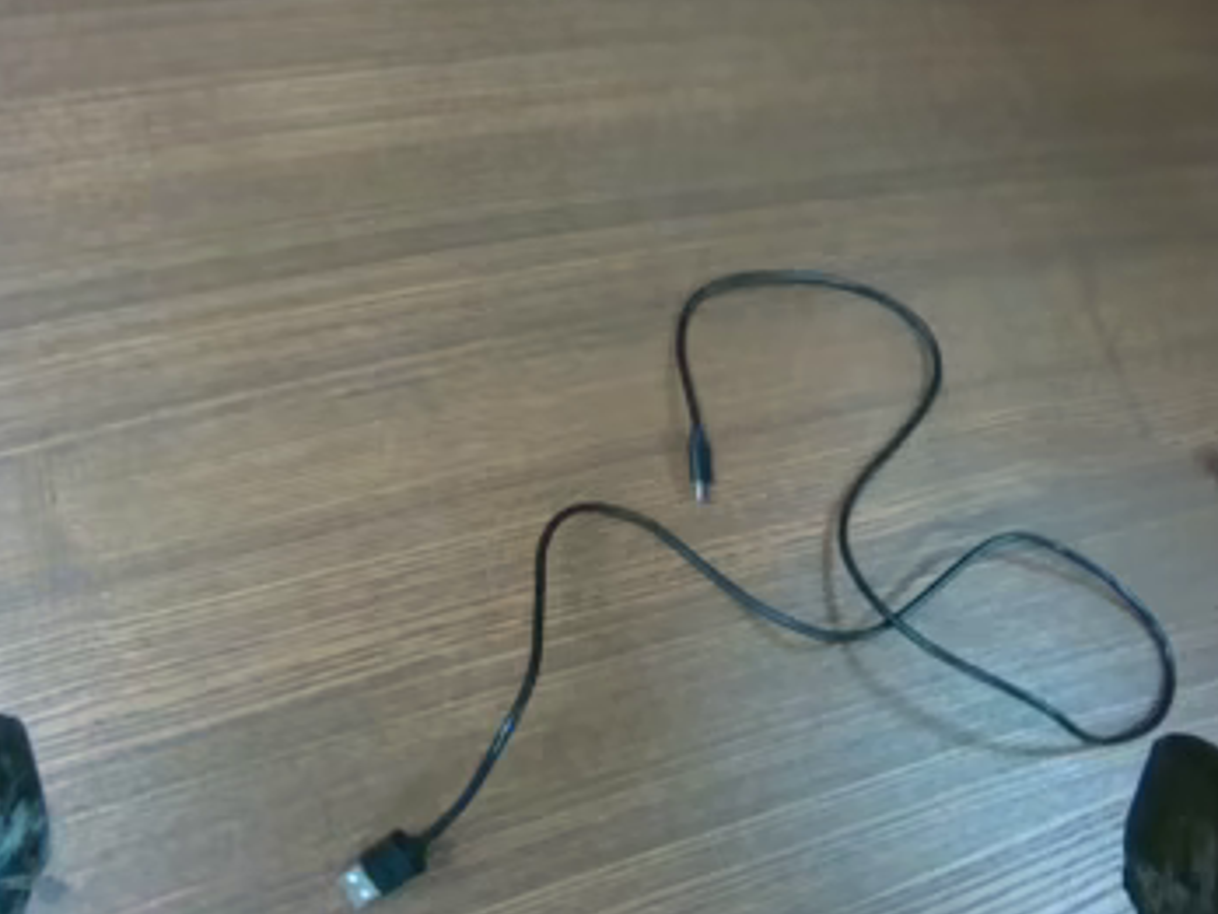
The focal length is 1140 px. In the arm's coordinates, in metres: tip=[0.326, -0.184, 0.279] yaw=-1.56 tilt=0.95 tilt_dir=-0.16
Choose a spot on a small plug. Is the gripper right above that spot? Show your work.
Small plug: at (393, 859)
Spot straight below the gripper: (376, 910)
Error right in the image ≈ 0.003 m
Error up in the image ≈ 0.014 m
Image right, in the arm's axes = (cos(yaw), sin(yaw)) = (cos(-1.56), sin(-1.56)) = (0.011, -1.000)
Image up, in the arm's axes = (-sin(yaw), cos(yaw)) = (1.000, 0.011)
Move = error right × image right + error up × image up = 0.003 × (0.011, -1.000) + 0.014 × (1.000, 0.011) = (0.014, -0.003) m
New position = tip + move = (0.326, -0.184) + (0.014, -0.003) = (0.340, -0.187) m
Distance to move = √(0.014² + (-0.003)²) = 0.014 m
Lined up (within 0.02 m)? 0.014 < 0.02, so yes
